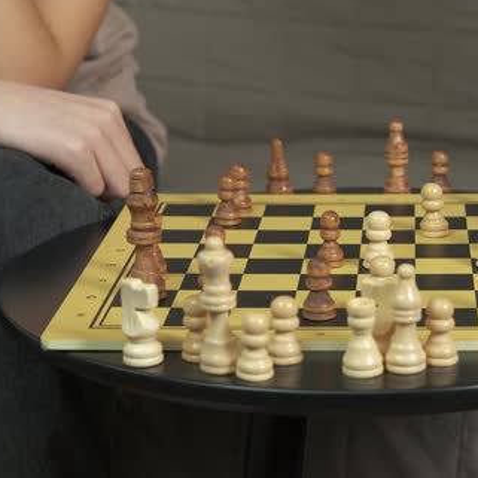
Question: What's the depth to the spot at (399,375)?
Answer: 44.7 inches

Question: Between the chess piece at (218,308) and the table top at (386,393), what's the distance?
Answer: 4.4 inches

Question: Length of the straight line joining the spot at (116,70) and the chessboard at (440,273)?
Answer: 20.4 inches

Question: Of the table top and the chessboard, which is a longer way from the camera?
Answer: The chessboard

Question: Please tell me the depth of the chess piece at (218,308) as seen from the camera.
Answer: 45.3 inches

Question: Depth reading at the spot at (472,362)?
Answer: 45.3 inches

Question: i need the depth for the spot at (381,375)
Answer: 44.6 inches

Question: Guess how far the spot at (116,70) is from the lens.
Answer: 67.5 inches

